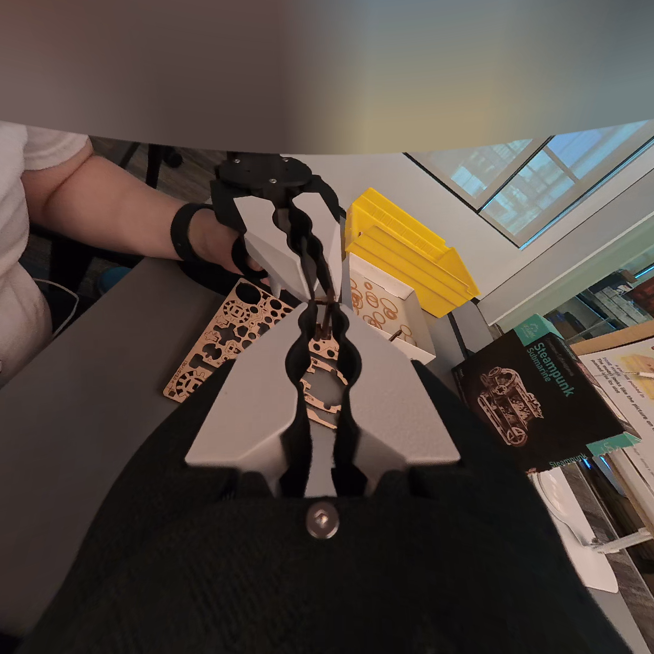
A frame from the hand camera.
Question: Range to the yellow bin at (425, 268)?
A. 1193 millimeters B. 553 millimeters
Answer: B

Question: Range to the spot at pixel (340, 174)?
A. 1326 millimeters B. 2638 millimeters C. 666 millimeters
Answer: B

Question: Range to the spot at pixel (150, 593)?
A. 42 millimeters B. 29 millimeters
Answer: A

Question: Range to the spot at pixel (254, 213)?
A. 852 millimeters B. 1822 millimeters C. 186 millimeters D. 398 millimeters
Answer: C

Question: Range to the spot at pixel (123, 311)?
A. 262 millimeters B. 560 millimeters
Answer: A

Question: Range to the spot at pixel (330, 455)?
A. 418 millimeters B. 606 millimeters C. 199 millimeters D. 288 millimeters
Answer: D

